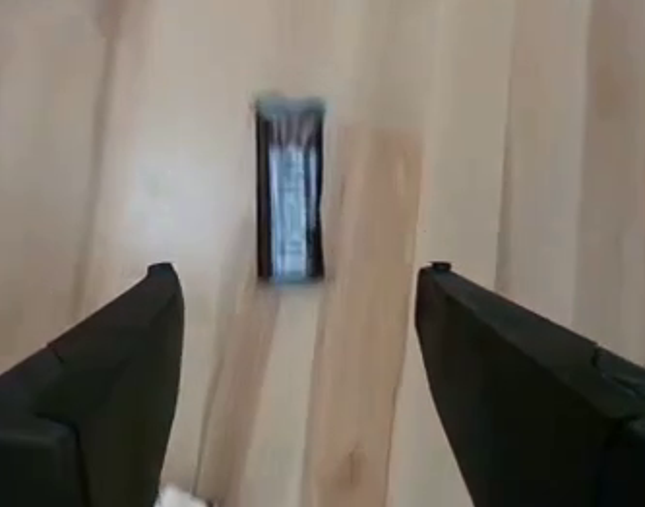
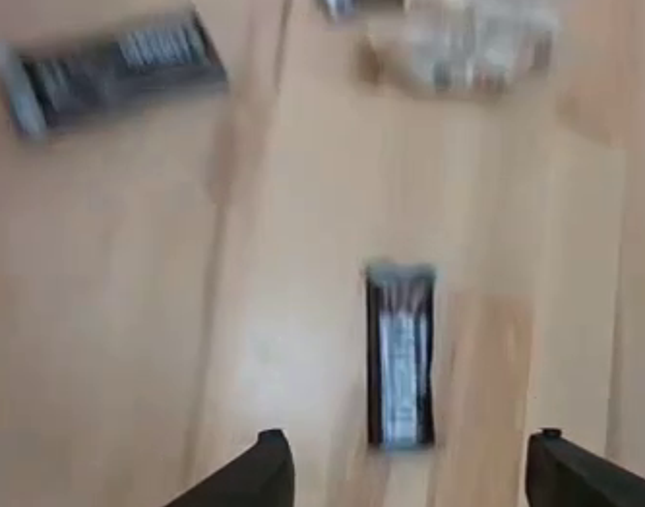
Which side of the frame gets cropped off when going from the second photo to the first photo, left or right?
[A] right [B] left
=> [B] left
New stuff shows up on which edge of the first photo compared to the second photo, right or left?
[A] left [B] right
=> [B] right
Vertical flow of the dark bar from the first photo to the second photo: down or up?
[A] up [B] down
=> [B] down
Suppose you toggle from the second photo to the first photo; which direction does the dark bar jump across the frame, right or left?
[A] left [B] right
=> [A] left
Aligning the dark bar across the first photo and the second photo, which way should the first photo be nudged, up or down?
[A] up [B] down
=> [B] down
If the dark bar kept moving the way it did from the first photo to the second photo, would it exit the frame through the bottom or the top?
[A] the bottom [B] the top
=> [A] the bottom
